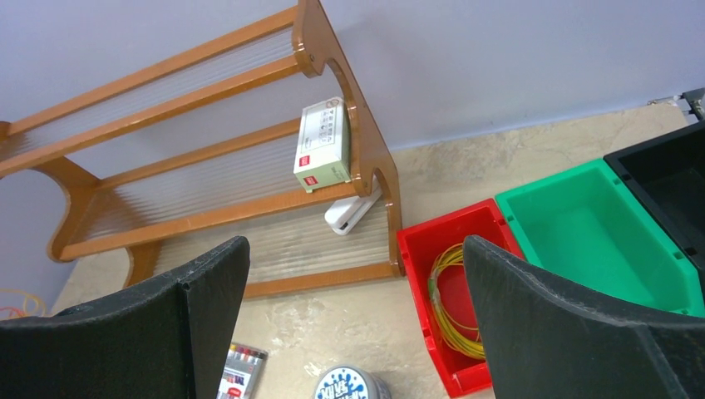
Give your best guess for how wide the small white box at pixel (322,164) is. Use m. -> Just about 0.059 metres.
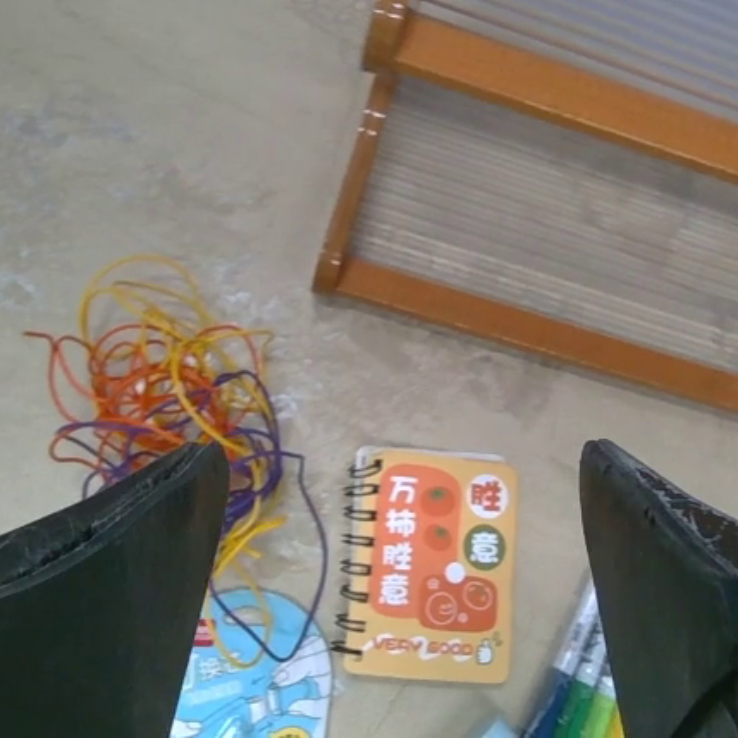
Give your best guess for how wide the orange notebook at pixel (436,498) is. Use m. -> Just about 0.083 metres.
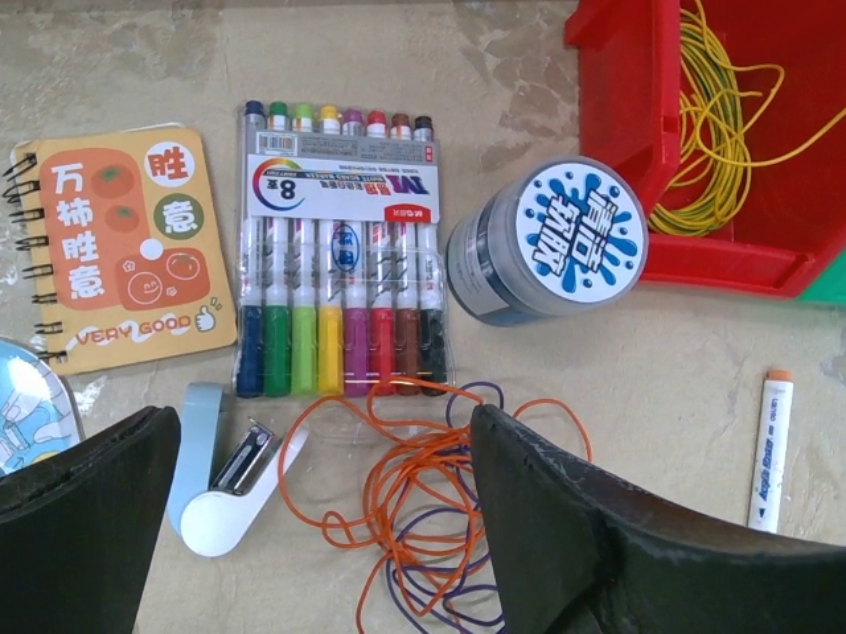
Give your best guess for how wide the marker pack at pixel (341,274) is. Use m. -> Just about 0.094 metres.
